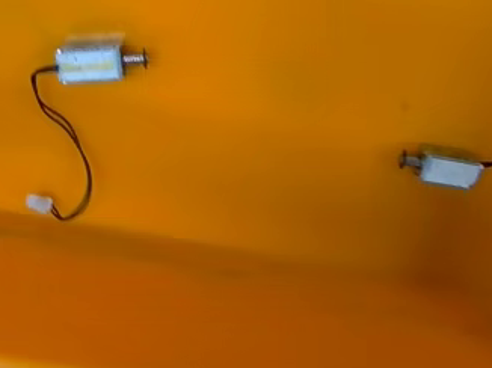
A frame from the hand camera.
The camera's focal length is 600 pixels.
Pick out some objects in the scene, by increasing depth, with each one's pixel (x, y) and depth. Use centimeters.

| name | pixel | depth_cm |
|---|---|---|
| small silver solenoid | [92, 61] | 19.1 |
| small silver solenoid | [444, 168] | 21.0 |

